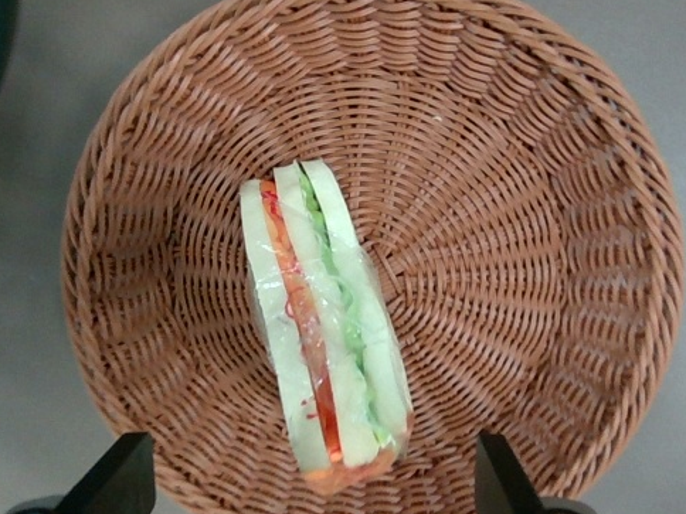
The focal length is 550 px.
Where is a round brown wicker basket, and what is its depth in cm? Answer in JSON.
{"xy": [492, 156], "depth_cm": 28.4}
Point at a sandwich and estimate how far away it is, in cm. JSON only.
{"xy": [325, 322], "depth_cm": 22.2}
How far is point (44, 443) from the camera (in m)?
0.341
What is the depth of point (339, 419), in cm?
20.2
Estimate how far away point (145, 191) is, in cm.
28.2
